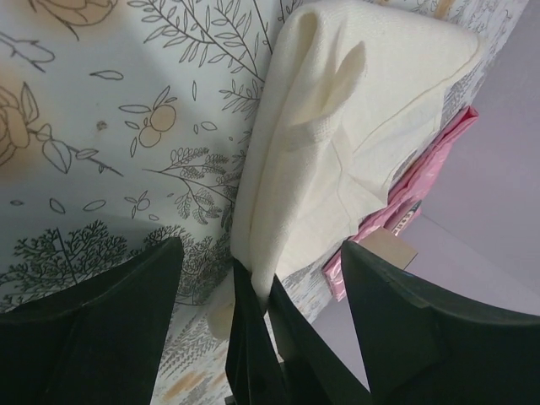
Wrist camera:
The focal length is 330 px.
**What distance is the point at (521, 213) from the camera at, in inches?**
~26.9 inches

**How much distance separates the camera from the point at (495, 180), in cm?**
~67.0 centimeters

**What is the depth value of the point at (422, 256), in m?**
~0.970 meters

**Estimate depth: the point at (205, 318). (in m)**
~0.261 meters

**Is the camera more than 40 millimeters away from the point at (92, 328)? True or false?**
true

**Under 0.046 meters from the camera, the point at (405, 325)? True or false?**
false

